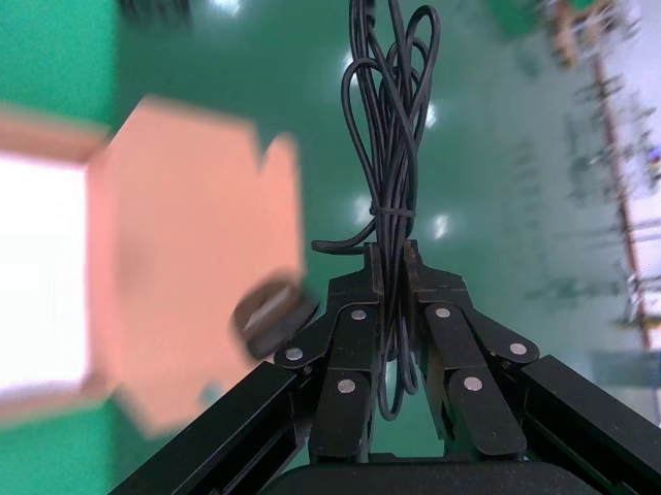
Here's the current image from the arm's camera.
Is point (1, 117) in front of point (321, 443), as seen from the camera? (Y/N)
N

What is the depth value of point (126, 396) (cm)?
47.5

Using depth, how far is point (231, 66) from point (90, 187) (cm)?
30.8

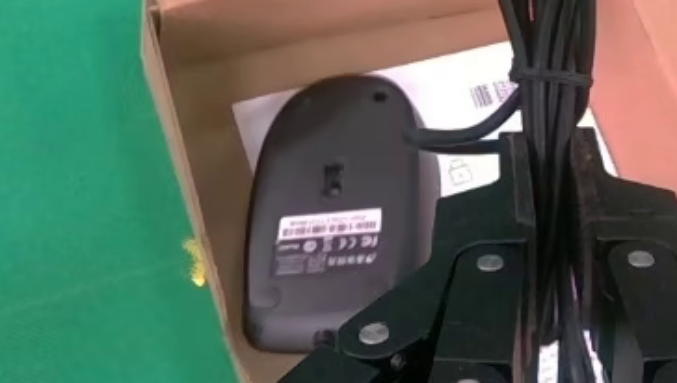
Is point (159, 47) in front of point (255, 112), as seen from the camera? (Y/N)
Y

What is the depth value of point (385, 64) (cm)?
33.3

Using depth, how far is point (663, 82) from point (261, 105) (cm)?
15.6

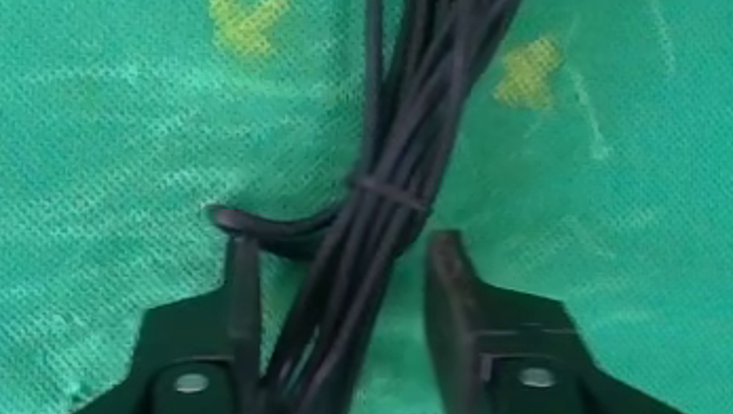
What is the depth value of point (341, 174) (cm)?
18.8

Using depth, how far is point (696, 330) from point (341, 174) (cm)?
8.8

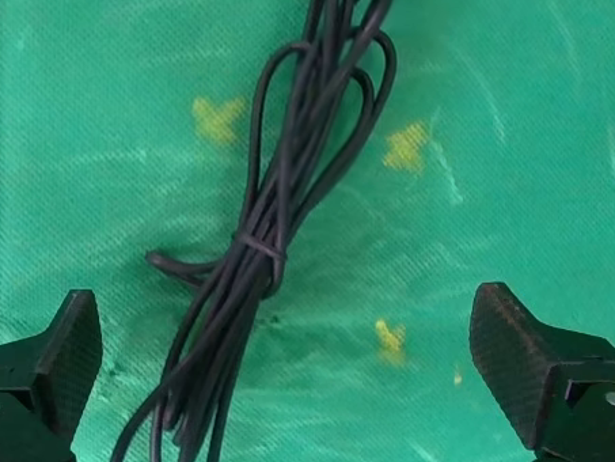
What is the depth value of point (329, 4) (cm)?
17.1

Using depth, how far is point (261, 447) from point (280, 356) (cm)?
3.1

